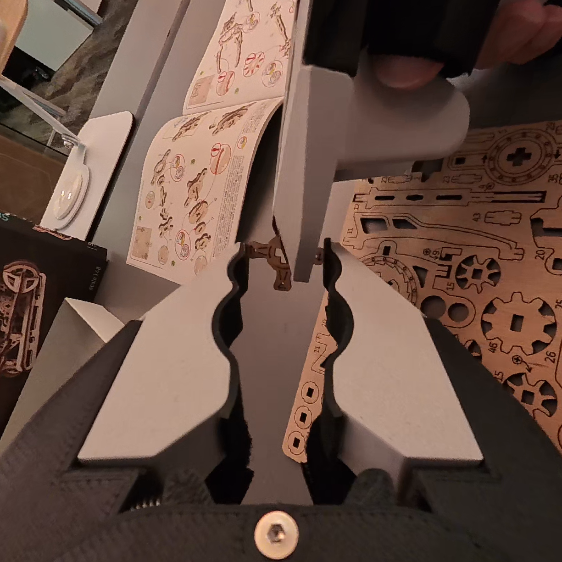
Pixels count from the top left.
What depth does the camera see pixel 497,25 at? Answer in a sentence.
Answer: Measured from the camera, pixel 497,25 is 12.5cm away.
For this image, determine the depth of pixel 81,483. Answer in a sentence.
Answer: In this image, the depth of pixel 81,483 is roughly 6.1cm.
Find the distance between pixel 43,292 and the camera. Answer in a sentence.
Answer: In this image, the depth of pixel 43,292 is roughly 32.2cm.
Camera-to-pixel 276,323 range? Answer in a sentence.
Answer: Pixel 276,323 is at a depth of 20.7cm.
